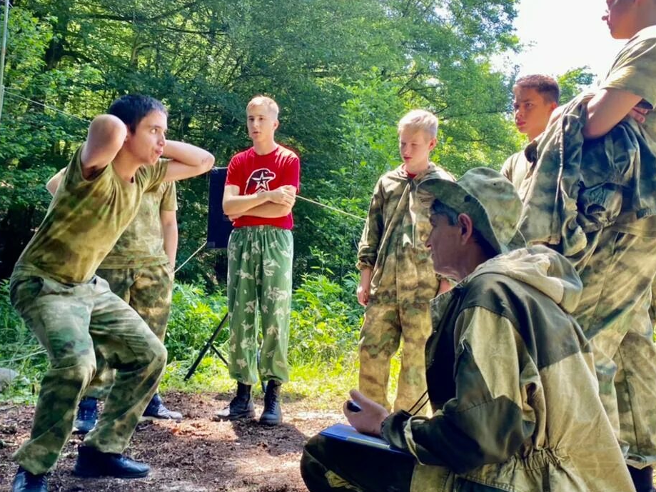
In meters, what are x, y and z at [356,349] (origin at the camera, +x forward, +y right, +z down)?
(7.34, 0.31, 1.14)

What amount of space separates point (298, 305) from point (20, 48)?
17.9 feet

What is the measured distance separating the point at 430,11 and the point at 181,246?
12013mm

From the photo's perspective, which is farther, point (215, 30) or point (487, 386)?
point (215, 30)

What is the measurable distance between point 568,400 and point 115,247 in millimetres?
3226

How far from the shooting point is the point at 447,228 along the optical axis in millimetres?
2140

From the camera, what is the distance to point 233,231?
15.8ft

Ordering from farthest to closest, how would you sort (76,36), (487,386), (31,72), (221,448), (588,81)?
(588,81) → (76,36) → (31,72) → (221,448) → (487,386)

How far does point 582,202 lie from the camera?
2.85 metres

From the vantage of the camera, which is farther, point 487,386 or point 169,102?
point 169,102

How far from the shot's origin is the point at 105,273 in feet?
14.1

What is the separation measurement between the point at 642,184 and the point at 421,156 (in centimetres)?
149

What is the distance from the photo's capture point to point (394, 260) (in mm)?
4060

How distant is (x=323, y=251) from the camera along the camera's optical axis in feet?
39.3

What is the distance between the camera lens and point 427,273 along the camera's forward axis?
3.96 metres

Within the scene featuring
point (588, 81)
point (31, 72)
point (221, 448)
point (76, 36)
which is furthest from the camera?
point (588, 81)

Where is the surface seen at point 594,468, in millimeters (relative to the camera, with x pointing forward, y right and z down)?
(1894, 750, 625)

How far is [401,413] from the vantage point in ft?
6.68

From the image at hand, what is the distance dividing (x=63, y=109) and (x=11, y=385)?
24.4 feet

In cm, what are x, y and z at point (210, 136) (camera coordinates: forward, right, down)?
(1343, -237, -220)

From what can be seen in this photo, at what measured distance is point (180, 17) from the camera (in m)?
13.0

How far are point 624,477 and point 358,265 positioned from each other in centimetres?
262

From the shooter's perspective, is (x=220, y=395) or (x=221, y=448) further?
(x=220, y=395)
